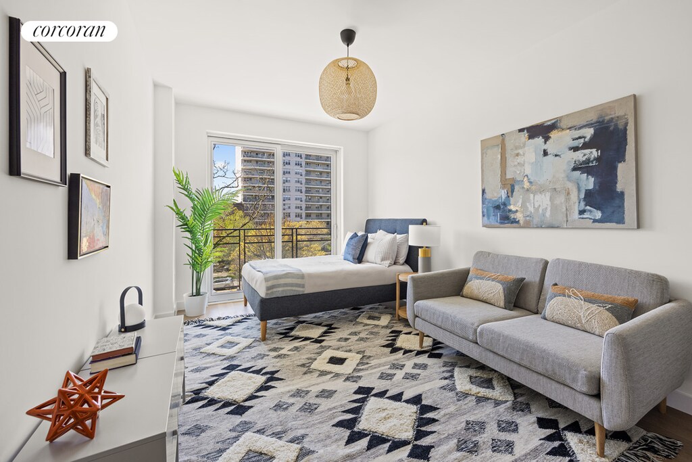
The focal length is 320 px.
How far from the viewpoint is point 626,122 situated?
2.17m

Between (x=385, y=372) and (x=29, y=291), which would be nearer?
(x=29, y=291)

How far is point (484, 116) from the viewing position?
329cm

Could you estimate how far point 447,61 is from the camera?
10.2ft

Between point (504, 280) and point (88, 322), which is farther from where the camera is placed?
point (504, 280)

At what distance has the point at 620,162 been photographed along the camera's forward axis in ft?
7.19

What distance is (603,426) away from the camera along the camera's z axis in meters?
1.52

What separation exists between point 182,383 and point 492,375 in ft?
6.87

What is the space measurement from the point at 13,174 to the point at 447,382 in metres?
2.47

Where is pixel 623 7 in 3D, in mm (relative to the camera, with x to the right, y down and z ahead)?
(1912, -1542, 2189)

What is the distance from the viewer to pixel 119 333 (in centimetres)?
177

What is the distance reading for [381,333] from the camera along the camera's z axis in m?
3.24

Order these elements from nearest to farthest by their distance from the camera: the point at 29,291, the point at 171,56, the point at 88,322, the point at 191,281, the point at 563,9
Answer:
the point at 29,291 → the point at 88,322 → the point at 563,9 → the point at 171,56 → the point at 191,281

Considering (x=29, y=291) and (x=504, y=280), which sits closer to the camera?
(x=29, y=291)

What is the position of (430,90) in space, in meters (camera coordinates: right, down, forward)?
(1.01, -1.67, 3.80)

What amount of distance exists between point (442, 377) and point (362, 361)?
63 cm

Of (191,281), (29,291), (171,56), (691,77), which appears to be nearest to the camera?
(29,291)

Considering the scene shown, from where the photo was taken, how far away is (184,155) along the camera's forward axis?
169 inches

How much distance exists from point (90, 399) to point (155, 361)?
0.50m

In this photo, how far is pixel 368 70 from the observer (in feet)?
7.98

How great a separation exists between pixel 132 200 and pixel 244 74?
172 centimetres

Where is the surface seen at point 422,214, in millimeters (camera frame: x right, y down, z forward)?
(1004, -223, 4195)

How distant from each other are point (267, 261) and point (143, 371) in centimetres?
274
